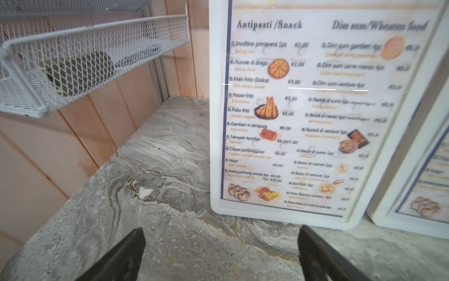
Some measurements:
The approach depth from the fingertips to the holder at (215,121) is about 80 mm.
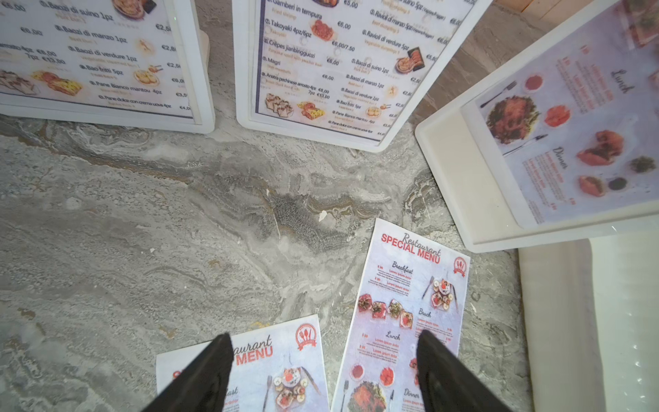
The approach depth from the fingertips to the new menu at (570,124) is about 135 mm.
